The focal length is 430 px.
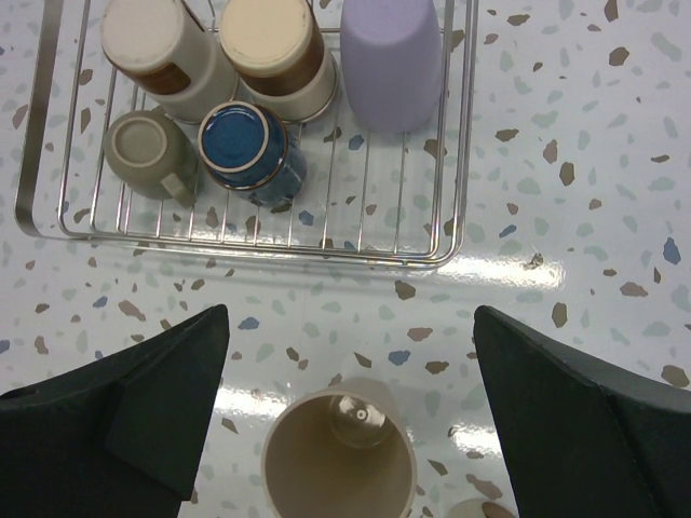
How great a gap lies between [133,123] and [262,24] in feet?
0.41

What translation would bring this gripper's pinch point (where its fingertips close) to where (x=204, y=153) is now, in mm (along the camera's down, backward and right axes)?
(-93, -136, -99)

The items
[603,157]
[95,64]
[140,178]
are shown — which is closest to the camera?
[140,178]

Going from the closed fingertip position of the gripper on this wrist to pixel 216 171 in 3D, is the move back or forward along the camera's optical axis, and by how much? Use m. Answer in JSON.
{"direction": "forward", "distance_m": 0.135}

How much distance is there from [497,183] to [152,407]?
0.33 m

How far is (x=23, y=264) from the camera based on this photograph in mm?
413

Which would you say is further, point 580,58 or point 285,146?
point 580,58

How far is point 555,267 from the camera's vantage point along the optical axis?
0.35 metres

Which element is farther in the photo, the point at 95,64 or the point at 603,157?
the point at 95,64

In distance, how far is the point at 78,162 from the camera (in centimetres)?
41.6

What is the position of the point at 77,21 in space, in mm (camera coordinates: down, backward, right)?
(-252, -432, -285)

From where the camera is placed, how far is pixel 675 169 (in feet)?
1.14

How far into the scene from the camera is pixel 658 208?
1.135 ft

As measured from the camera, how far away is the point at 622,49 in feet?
1.19

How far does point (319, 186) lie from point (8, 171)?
1.058 feet

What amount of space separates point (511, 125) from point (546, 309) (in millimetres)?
160

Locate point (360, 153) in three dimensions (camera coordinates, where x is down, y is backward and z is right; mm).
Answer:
(-100, -382, 5)

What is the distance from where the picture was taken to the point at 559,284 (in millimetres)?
350

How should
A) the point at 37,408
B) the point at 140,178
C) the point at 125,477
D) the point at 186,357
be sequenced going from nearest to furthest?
the point at 37,408
the point at 125,477
the point at 186,357
the point at 140,178

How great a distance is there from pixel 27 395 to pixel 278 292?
304 millimetres

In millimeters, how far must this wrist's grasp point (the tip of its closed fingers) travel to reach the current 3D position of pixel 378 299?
219

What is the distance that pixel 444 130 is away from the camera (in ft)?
1.23

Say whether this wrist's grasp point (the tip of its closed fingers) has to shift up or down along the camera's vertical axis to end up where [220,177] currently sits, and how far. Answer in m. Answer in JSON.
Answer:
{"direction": "up", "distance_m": 0.079}

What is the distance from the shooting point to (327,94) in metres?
0.35

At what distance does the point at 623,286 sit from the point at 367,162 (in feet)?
0.78

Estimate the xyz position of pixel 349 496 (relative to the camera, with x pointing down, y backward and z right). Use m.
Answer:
(0.152, -0.277, -0.003)

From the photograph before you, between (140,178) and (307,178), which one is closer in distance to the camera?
(140,178)
